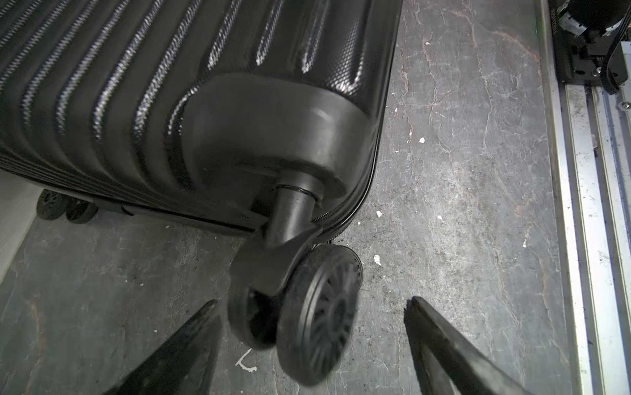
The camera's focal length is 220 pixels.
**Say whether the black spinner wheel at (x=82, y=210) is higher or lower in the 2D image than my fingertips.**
higher

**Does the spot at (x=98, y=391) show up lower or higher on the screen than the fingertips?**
lower

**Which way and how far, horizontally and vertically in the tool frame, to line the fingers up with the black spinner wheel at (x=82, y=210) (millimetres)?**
left 335 mm, down 79 mm

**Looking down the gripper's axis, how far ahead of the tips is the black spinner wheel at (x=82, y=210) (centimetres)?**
21.0 cm

